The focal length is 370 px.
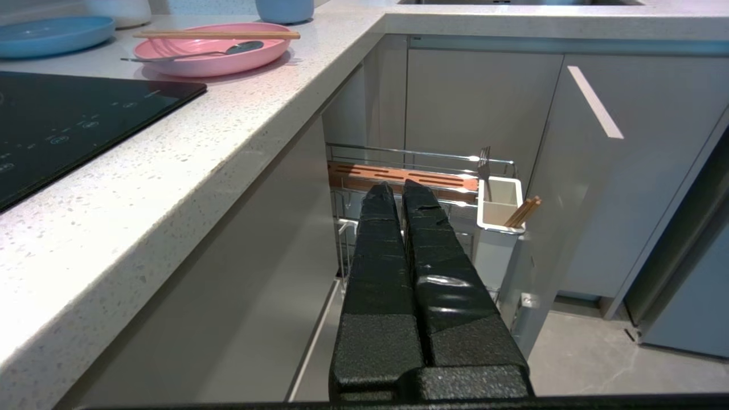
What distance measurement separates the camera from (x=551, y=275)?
609mm

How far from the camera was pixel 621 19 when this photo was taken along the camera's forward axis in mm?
663

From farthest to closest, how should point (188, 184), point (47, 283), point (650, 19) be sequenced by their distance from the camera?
1. point (650, 19)
2. point (188, 184)
3. point (47, 283)

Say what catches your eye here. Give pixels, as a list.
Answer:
- fork (484, 165)

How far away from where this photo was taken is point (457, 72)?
2.619 ft

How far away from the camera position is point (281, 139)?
0.360 m

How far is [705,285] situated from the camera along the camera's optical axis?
33.61 inches

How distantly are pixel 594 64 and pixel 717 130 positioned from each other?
28.0 centimetres

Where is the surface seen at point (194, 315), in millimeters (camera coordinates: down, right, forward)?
(84, -133, 296)

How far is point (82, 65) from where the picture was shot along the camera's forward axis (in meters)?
0.515

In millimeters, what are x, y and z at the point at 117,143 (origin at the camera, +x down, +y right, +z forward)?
(-56, -202, 308)

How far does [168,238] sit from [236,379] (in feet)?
0.685

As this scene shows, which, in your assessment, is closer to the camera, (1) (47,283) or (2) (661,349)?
(1) (47,283)

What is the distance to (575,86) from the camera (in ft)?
1.999

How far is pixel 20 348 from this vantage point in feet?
0.506

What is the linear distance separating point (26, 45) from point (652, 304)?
4.665ft

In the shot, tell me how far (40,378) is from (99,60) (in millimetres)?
527

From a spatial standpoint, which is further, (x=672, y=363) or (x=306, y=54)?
(x=672, y=363)
